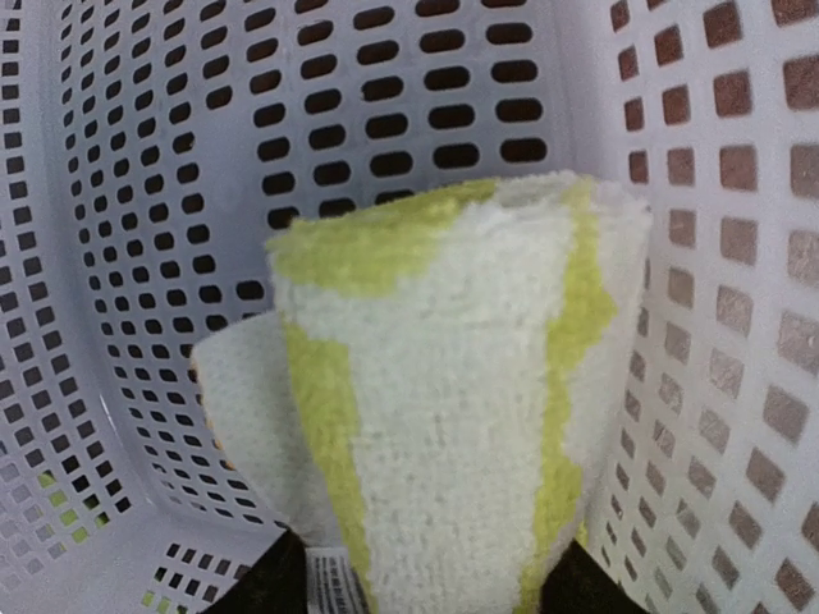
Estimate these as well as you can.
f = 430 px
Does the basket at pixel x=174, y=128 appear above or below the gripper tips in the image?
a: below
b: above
b
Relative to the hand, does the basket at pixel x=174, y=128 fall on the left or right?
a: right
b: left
b
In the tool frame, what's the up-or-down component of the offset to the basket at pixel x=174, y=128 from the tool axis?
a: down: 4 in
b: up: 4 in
b
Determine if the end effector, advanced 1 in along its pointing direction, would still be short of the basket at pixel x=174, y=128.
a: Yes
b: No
a
